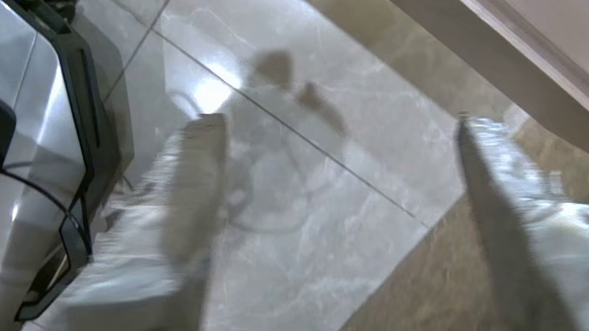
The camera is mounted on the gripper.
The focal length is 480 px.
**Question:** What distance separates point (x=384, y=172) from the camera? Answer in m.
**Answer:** About 0.755 m from the camera.

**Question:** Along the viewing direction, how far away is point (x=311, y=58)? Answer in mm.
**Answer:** Depth: 698 mm.

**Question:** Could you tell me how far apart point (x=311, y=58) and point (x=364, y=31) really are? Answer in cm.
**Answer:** About 8.6 cm.

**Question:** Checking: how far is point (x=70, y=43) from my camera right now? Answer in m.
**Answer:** I'd estimate 0.512 m.

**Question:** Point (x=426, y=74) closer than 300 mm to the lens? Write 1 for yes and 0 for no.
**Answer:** 0

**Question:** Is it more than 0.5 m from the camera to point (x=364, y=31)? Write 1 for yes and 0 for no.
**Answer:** 1

